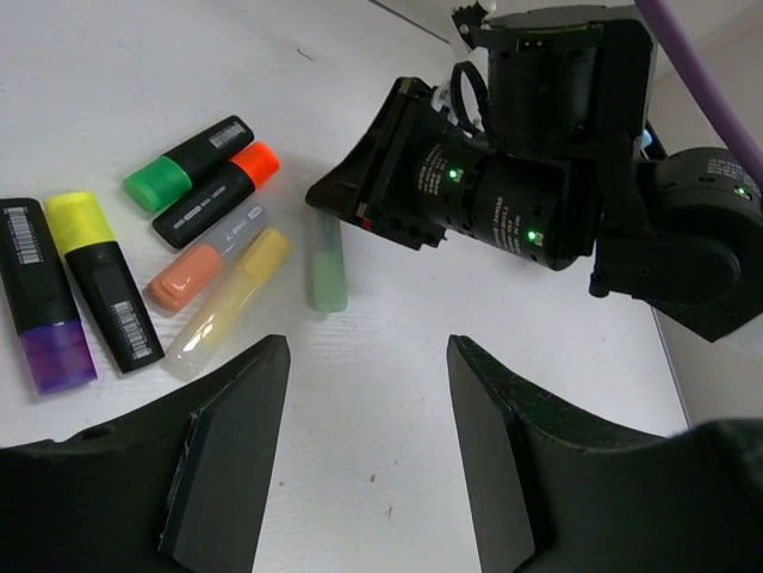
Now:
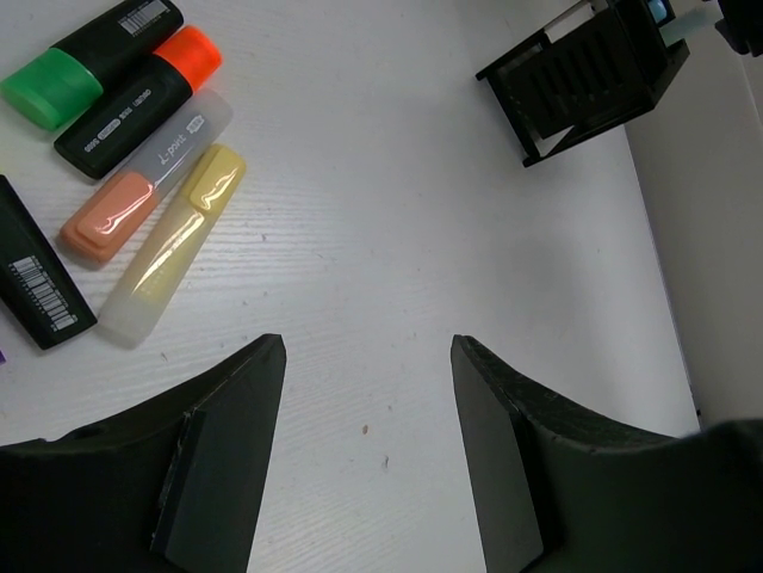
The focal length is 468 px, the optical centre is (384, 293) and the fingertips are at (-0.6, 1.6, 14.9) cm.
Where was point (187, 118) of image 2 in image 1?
[249, 208]
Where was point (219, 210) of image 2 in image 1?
[267, 278]
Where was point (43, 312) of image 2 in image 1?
[129, 343]
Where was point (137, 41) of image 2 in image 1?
[220, 152]
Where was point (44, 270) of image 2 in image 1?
[134, 312]
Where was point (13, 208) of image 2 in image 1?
[120, 265]
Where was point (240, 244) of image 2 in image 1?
[281, 307]
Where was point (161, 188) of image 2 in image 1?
[225, 258]
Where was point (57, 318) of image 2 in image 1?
[138, 349]
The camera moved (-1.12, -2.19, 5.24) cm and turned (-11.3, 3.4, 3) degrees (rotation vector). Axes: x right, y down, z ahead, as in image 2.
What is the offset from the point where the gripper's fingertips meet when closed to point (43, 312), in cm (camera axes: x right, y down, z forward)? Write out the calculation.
Same point in image 1: (129, 343)
Lens distortion: small
Corrected for the turn = (129, 343) rotated by (11.3, -3.4, -3) degrees = (94, 265)
Disparity in x = 94 - 43 = 51 px
Pixels from centre = 94 - 384 = -290 px
Depth = (focal length * move right - pixels from centre * move ahead) / disparity = (468 * (-1.12) - (-290) * 5.24) / 51 = (-524.16 - (-1519.6)) / 51 = 995.44 / 51 = 19.5 cm
Right of the camera ~ -14.4 cm
Down from the camera ~ 0.8 cm
From the fingertips = (right, down, depth) - fingertips = (-14.4, 0.8, 19.5) - (-0.6, 1.6, 14.9) = (-13.8, -0.8, 4.6) cm
Would closing now pinch that exact spot? no
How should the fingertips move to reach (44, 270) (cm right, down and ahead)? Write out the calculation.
Same point in image 1: (134, 312)
Lens distortion: small
Corrected for the turn = (134, 312) rotated by (11.3, -3.4, -3) degrees = (94, 233)
Disparity in x = 94 - 44 = 50 px
Pixels from centre = 94 - 384 = -290 px
Depth = (focal length * move right - pixels from centre * move ahead) / disparity = (468 * (-1.12) - (-290) * 5.24) / 50 = (-524.16 - (-1519.6)) / 50 = 995.44 / 50 = 19.9 cm
Right of the camera ~ -14.7 cm
Down from the camera ~ -1.0 cm
From the fingertips = (right, down, depth) - fingertips = (-14.7, -1.0, 19.9) - (-0.6, 1.6, 14.9) = (-14.1, -2.6, 5.0) cm
Would closing now pinch that exact spot? no
